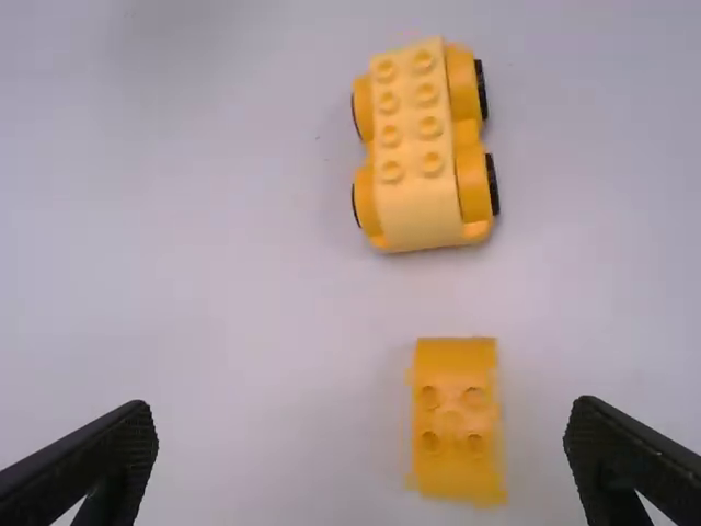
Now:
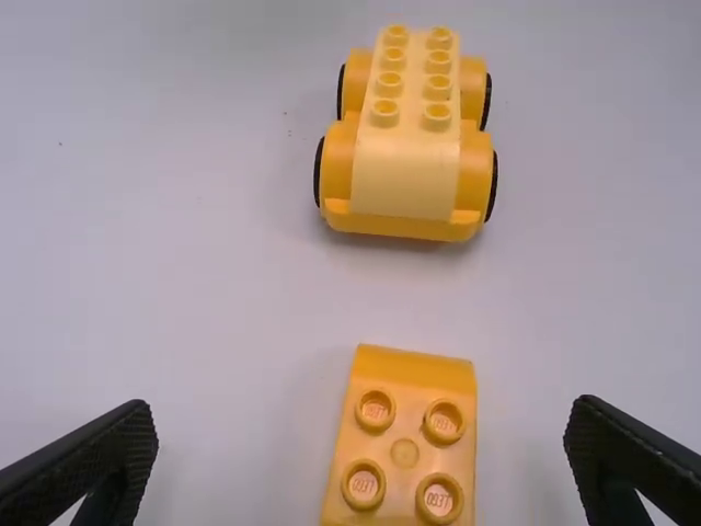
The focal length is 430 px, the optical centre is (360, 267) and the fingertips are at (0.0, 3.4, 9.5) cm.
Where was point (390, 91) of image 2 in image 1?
[391, 144]
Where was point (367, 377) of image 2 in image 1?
[423, 373]
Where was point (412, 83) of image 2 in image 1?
[407, 127]
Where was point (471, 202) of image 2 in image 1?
[476, 214]
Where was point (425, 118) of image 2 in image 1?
[423, 169]
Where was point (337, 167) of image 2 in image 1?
[369, 209]
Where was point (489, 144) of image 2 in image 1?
[481, 153]
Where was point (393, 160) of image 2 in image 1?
[406, 209]
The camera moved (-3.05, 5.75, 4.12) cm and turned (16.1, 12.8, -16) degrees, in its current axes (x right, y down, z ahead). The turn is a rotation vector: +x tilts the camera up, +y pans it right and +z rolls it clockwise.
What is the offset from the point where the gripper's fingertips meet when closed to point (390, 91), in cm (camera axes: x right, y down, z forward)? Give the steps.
Same point in image 1: (391, 144)
Lens distortion: small
Without the rotation = (391, 144) rotated by (-16.1, -12.8, 16) degrees = (311, 266)
Disparity in y = 266 - 91 = 175 px
Pixels from centre = 266 - 267 = -1 px
Depth = (focal length · move down - pixels from centre · move ahead) / disparity = (430 · 5.75 - (-1) · 4.12) / 175 = (2472.5 - (-4.12)) / 175 = 2476.62 / 175 = 14.2 cm
Right of the camera = (x - centre x) · depth / focal length = (390 - 360) · 14.2 / 430 = 1.0 cm
Down from the camera = (y - centre y) · depth / focal length = (91 - 267) · 14.2 / 430 = -5.8 cm
From the fingertips = (right, down, depth) - fingertips = (1.0, -5.8, 14.2) - (0.0, 3.4, 9.5) = (1.0, -9.2, 4.7) cm
Between the fingers? no
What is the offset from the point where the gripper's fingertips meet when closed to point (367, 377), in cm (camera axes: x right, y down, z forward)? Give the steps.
Same point in image 1: (423, 373)
Lens distortion: small
Without the rotation = (423, 373) rotated by (-16.1, -12.8, 16) degrees = (275, 515)
Disparity in y = 515 - 377 = 138 px
Pixels from centre = 515 - 267 = 248 px
Depth = (focal length · move down - pixels from centre · move ahead) / disparity = (430 · 5.75 - 248 · 4.12) / 138 = (2472.5 - 1021.76) / 138 = 1450.74 / 138 = 10.5 cm
Right of the camera = (x - centre x) · depth / focal length = (367 - 360) · 10.5 / 430 = 0.2 cm
Down from the camera = (y - centre y) · depth / focal length = (377 - 267) · 10.5 / 430 = 2.7 cm
From the fingertips = (right, down, depth) - fingertips = (0.2, 2.7, 10.5) - (0.0, 3.4, 9.5) = (0.2, -0.7, 1.0) cm
Between the fingers? maybe
